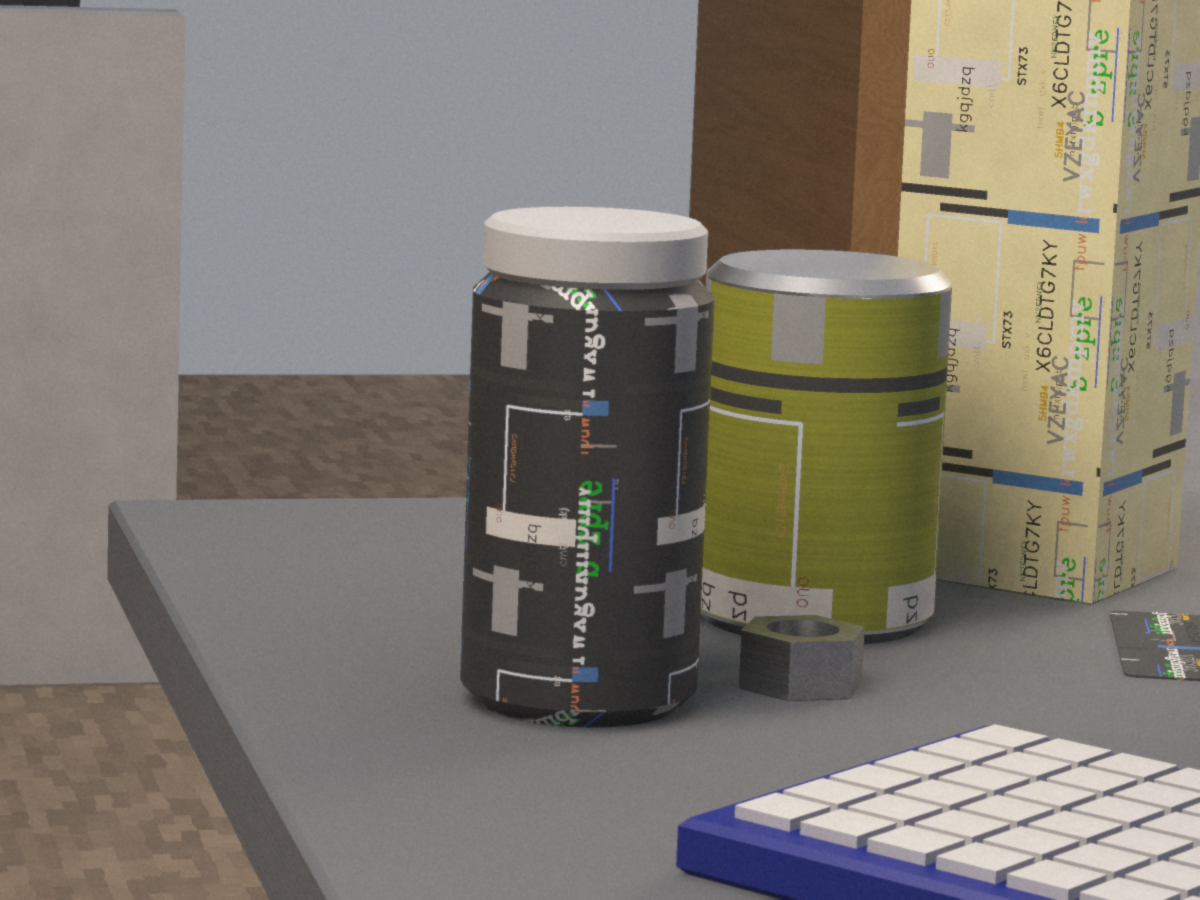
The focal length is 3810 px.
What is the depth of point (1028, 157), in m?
1.194
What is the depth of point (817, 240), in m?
4.259
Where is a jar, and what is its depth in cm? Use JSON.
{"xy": [587, 466], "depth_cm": 101.0}
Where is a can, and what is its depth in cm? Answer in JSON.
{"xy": [825, 439], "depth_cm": 112.0}
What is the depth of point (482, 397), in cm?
102.4
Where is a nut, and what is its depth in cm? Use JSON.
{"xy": [801, 657], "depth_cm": 106.5}
